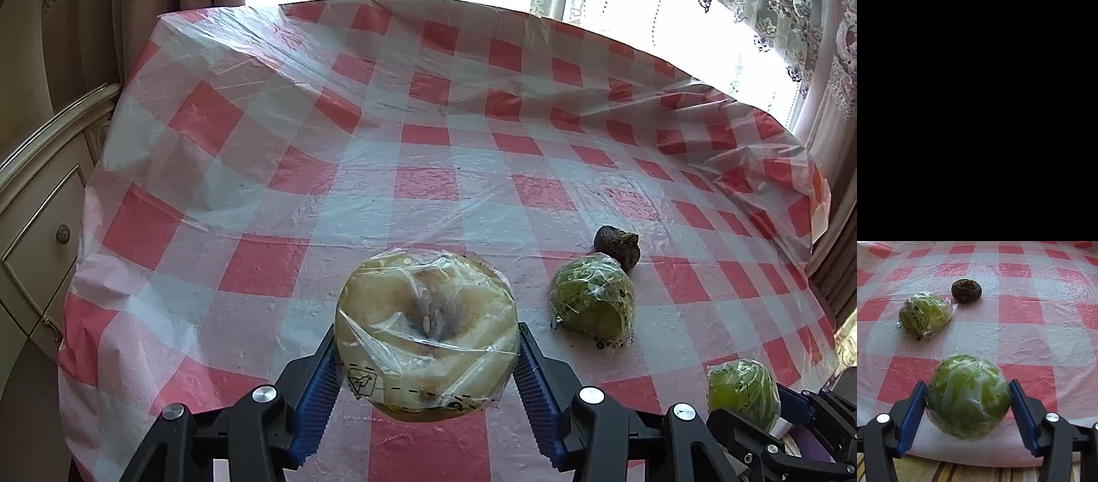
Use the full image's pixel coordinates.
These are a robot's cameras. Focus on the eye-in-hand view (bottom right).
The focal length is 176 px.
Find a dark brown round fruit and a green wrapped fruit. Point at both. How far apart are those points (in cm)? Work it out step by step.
Dark brown round fruit: pixel (966, 290), depth ≈ 22.3 cm
Green wrapped fruit: pixel (968, 399), depth ≈ 9.1 cm
Gap across the image ≈ 9.8 cm
Depth gap = 22.3 − 9.1 = 13.2 cm
Straight-line distance = √(gap across the image² + depth gap²) = √(9.8² + 13.2²) = 16.4 cm
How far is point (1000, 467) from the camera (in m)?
0.11
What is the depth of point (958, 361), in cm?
10.9
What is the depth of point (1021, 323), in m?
0.20
